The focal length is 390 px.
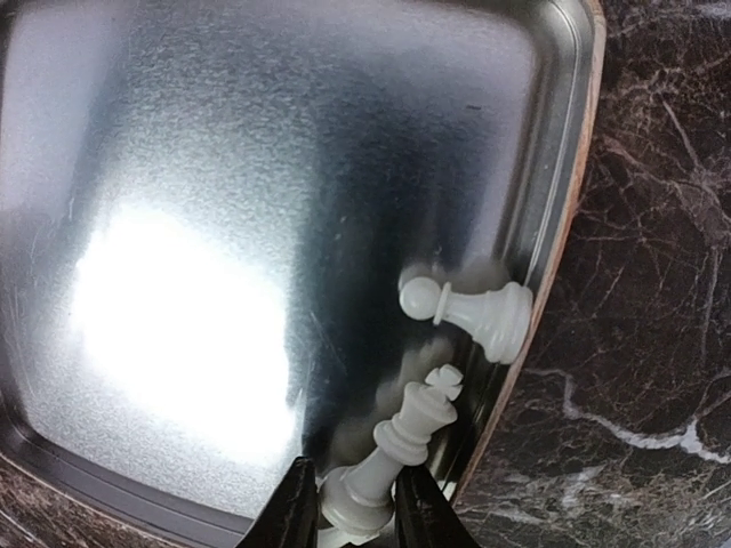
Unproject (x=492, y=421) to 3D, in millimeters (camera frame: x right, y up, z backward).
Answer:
(31, -34, -81)

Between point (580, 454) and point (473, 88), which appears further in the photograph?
point (580, 454)

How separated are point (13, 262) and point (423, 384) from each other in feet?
0.405

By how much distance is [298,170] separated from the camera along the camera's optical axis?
0.245 feet

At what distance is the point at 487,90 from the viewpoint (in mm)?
66

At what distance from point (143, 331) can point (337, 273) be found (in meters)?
0.053

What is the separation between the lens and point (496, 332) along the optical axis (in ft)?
0.231

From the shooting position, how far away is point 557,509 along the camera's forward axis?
9.8 cm

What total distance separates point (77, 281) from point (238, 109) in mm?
64

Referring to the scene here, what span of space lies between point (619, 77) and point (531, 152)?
0.091 feet

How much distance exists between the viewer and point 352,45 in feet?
0.217

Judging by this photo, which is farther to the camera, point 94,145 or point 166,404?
point 166,404

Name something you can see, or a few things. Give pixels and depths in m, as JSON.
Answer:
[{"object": "white pawn", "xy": [471, 312], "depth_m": 0.072}, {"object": "white king", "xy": [394, 458], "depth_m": 0.083}, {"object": "metal tray", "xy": [230, 137], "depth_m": 0.074}]

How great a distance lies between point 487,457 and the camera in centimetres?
9.2

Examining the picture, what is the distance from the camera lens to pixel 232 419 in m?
0.095

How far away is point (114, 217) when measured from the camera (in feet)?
0.266

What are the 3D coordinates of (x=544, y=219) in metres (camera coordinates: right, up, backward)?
(0.037, 0.011, -0.071)
